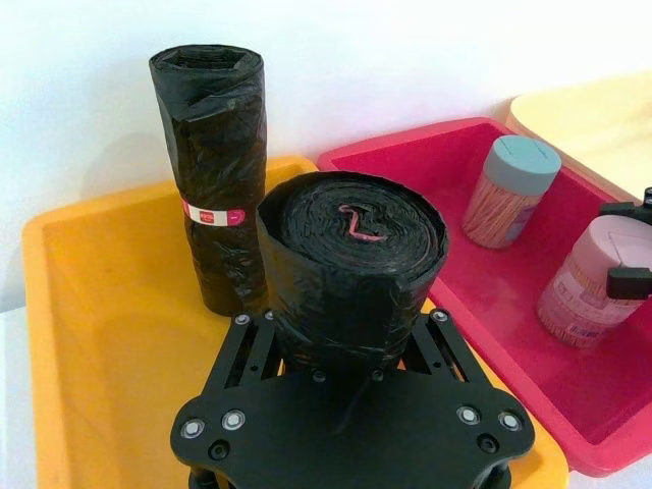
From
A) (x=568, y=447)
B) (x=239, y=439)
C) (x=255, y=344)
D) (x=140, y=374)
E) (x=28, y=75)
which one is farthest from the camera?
(x=140, y=374)

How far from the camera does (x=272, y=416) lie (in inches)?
3.94

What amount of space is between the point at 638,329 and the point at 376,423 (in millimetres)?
296

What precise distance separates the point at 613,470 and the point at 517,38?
1.067ft

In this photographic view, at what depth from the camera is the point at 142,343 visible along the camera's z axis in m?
0.254

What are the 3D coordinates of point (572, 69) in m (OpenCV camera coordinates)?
(0.255, -0.182, 0.410)

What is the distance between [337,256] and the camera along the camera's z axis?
4.10 inches

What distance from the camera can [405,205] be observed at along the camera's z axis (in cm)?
12.1

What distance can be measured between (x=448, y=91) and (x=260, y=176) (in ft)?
0.681

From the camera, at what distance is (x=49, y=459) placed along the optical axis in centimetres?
15.0

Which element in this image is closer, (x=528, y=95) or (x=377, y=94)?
(x=377, y=94)

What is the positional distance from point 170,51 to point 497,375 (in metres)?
0.212

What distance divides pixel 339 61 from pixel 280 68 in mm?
44

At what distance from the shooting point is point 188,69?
17.4cm

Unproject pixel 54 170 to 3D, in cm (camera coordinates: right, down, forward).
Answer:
(-16.2, -4.5, 23.8)

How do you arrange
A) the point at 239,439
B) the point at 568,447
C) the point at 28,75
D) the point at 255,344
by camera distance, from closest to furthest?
1. the point at 239,439
2. the point at 255,344
3. the point at 568,447
4. the point at 28,75

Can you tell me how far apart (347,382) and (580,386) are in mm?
232

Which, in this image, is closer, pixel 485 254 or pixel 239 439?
pixel 239 439

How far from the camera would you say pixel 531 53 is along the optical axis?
1.186ft

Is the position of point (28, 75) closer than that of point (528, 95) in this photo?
Yes

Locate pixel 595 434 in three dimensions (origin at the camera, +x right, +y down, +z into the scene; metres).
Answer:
(0.164, 0.115, 0.241)

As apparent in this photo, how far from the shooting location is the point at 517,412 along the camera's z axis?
10.1 centimetres

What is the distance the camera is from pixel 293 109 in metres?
0.283
